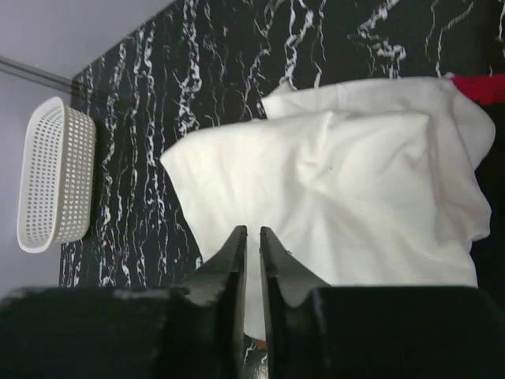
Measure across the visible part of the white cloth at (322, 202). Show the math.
Real size ~ 23.2 cm
Opposite edges: (194, 235), (477, 163)
Apparent size = sqrt((477 - 194)**2 + (235 - 163)**2) = 292 px
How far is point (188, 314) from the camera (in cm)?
4.4
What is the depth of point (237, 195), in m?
0.254
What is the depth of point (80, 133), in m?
0.699
